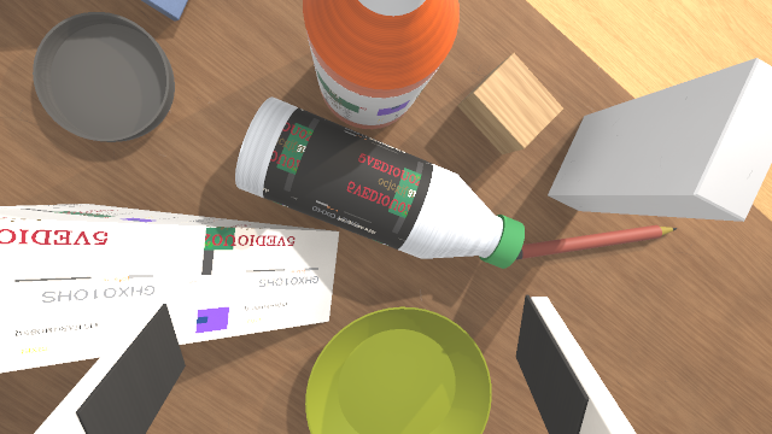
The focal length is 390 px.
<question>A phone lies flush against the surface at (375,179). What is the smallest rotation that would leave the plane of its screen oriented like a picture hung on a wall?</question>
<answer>80 deg</answer>
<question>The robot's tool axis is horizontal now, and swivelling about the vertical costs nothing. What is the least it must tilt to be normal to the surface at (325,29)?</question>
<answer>34 deg</answer>
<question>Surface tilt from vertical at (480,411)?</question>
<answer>47 deg</answer>
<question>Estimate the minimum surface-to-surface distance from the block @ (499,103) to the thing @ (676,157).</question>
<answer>2.9 cm</answer>
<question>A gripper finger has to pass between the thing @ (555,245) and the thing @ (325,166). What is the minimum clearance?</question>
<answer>0.5 cm</answer>
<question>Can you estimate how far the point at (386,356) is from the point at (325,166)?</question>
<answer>13.4 cm</answer>
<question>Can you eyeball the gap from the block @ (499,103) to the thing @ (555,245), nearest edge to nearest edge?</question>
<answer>6.1 cm</answer>
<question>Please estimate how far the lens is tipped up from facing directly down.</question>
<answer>7 deg</answer>
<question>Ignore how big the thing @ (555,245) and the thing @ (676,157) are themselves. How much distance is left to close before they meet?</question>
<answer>1.7 cm</answer>
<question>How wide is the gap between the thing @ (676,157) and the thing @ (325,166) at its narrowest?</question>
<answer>3.5 cm</answer>
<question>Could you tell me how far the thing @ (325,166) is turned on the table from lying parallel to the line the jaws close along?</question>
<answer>23 deg</answer>
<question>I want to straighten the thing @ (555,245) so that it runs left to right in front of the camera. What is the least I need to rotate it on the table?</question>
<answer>7 deg</answer>
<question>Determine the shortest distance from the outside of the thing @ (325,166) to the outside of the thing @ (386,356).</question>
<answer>3.2 cm</answer>
